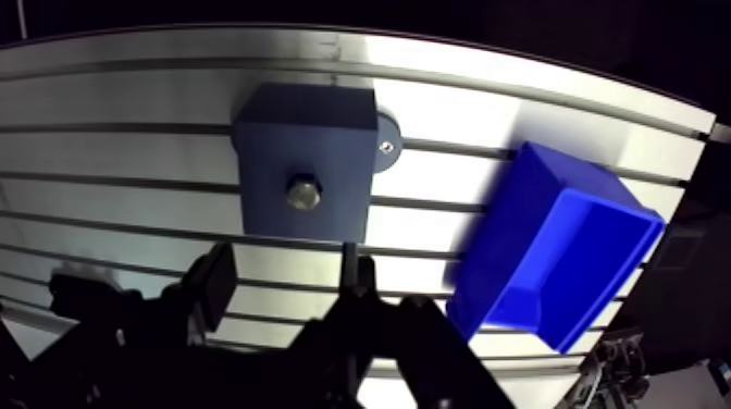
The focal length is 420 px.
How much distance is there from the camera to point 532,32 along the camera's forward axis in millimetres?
1068

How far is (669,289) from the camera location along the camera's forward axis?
1787 millimetres

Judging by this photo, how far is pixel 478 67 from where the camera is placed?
0.835ft

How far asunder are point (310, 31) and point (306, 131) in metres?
0.081

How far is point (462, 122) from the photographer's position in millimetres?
278

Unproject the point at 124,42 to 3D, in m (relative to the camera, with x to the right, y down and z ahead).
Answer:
(-0.165, -0.121, 0.239)

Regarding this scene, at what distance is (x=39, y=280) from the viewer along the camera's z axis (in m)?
0.382

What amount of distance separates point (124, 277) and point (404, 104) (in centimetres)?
31.6

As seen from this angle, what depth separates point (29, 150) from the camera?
0.285m

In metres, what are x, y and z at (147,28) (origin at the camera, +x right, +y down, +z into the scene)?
(-0.147, -0.129, 0.239)

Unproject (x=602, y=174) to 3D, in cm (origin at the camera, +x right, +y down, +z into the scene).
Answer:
(18.2, -3.1, 27.7)

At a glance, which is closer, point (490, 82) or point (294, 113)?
point (294, 113)

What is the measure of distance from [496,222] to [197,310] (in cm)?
23.5

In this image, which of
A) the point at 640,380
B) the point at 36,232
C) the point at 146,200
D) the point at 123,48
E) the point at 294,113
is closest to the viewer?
the point at 294,113

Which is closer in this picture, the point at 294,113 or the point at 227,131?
the point at 294,113

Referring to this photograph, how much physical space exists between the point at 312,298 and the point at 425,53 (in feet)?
0.782

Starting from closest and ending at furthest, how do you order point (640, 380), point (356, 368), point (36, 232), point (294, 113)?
point (356, 368) < point (294, 113) < point (36, 232) < point (640, 380)

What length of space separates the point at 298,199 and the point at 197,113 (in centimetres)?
11.6

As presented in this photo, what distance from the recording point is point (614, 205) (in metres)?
0.232

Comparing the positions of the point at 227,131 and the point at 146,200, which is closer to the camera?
the point at 227,131

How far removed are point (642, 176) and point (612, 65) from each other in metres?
1.088

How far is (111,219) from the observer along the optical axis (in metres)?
0.329

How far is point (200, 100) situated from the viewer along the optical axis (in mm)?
268
